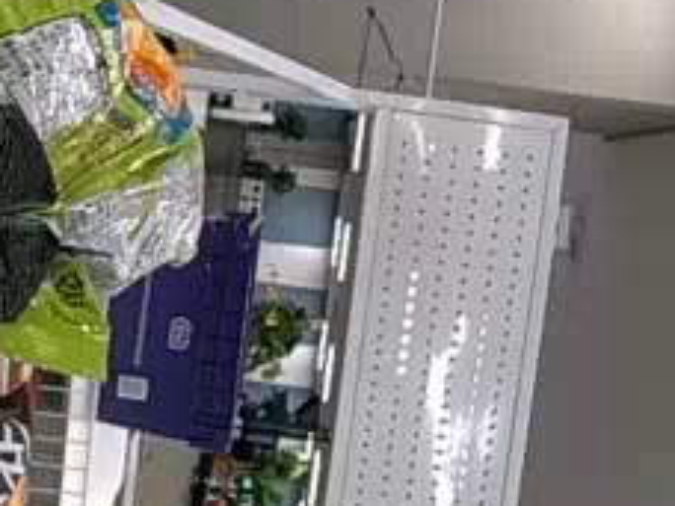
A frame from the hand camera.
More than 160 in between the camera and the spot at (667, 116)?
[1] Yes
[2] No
2
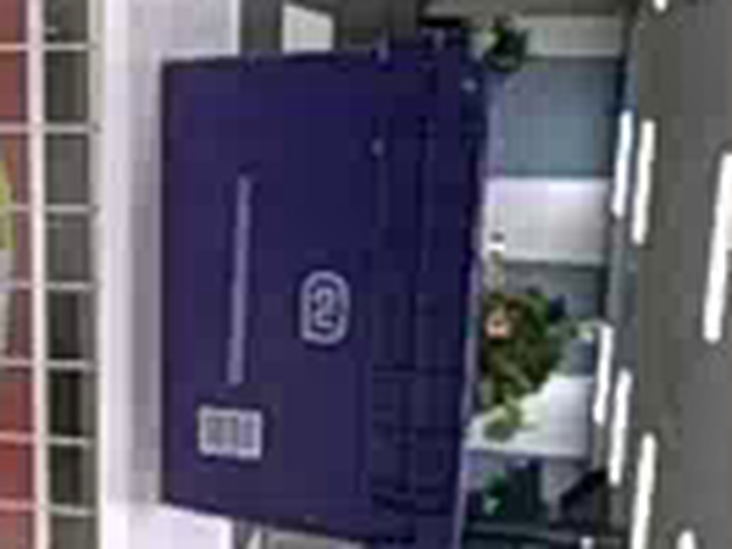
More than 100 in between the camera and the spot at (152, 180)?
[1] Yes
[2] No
2
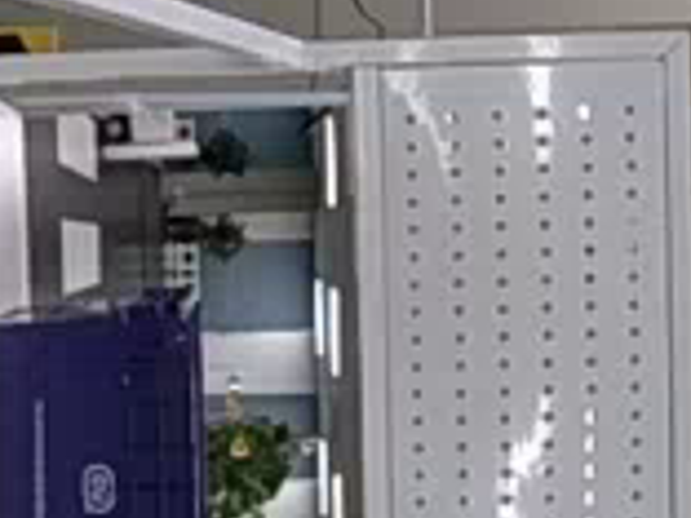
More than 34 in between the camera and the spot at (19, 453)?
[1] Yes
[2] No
1
